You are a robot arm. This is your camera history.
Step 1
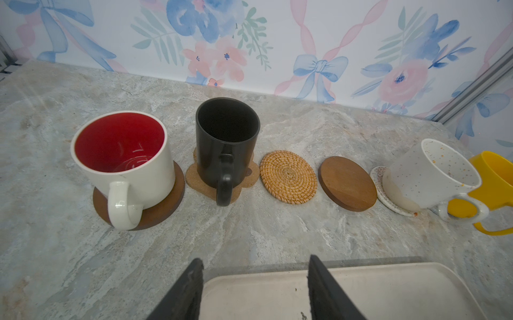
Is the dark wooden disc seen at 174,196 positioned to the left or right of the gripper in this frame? left
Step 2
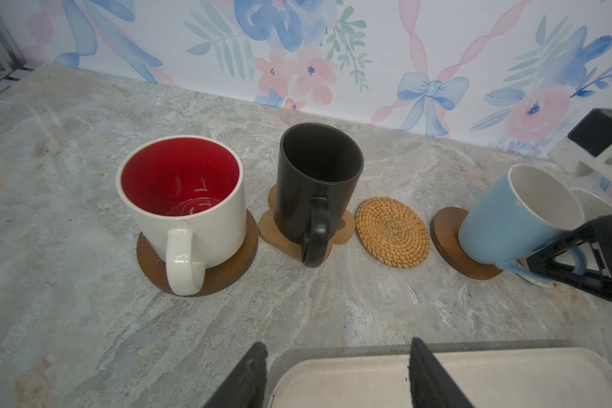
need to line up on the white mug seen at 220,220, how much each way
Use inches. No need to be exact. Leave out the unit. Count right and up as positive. -3, +0
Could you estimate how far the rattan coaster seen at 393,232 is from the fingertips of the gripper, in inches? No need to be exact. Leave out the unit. 9
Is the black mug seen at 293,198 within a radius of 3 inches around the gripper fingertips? no
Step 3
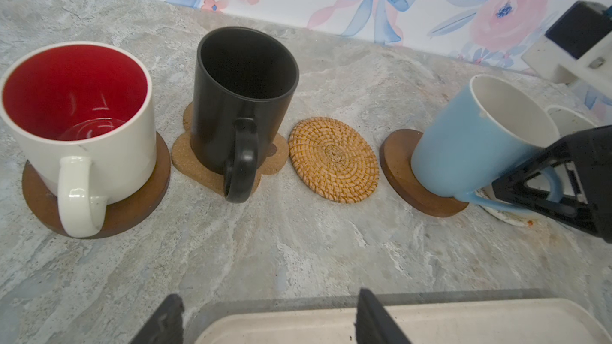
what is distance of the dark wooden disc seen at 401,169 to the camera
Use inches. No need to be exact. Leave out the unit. 13
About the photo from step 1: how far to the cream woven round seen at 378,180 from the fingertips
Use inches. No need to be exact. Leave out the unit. 14
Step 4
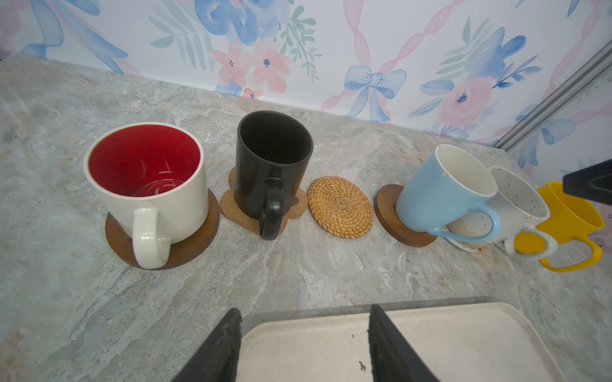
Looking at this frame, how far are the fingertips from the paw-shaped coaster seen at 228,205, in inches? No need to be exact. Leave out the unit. 8
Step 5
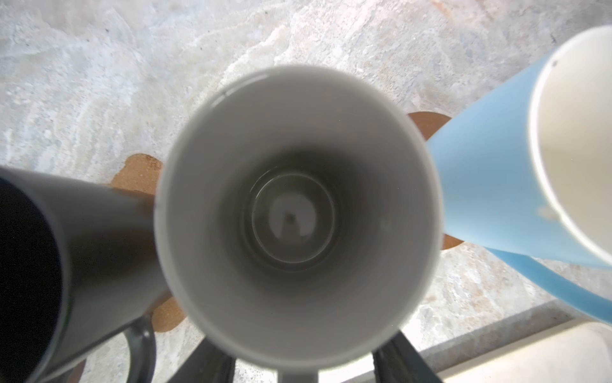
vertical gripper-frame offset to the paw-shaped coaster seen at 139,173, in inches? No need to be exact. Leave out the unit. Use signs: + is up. +1
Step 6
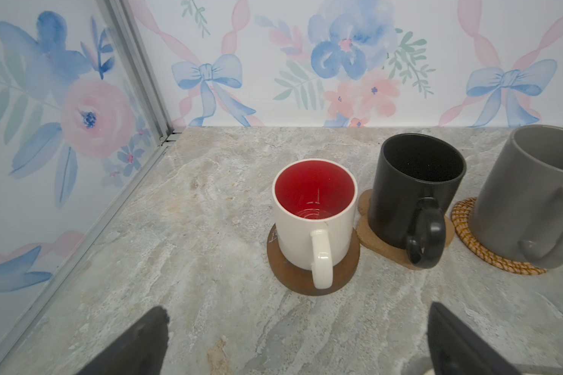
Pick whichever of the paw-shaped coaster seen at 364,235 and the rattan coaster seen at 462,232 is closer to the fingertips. paw-shaped coaster
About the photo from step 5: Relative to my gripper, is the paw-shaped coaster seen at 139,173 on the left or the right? left
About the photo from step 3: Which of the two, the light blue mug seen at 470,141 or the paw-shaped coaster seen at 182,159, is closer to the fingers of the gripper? paw-shaped coaster
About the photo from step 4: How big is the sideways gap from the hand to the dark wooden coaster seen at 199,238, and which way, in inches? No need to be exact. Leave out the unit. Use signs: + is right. -4
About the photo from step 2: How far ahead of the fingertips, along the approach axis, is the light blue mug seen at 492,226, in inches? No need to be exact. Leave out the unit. 7
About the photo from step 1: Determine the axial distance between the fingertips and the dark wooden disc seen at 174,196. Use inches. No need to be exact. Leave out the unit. 6
